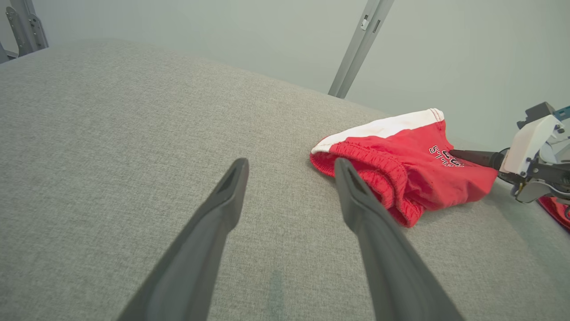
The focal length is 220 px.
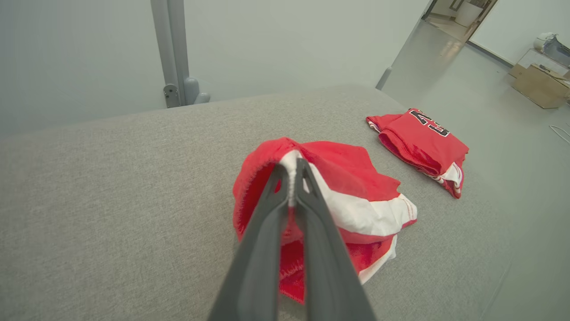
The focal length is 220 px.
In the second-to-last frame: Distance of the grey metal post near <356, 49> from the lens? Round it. The distance between the camera and the grey metal post near <356, 49> comes out to 0.67 m.
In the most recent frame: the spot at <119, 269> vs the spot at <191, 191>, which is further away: In terms of distance to the camera, between the spot at <119, 269> and the spot at <191, 191> the larger belongs to the spot at <191, 191>.
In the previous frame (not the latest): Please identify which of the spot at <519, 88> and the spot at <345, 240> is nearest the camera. In the comparison between the spot at <519, 88> and the spot at <345, 240>, the closer to the camera is the spot at <345, 240>.
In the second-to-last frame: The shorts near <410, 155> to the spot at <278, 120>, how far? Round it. The shorts near <410, 155> and the spot at <278, 120> are 0.16 m apart.
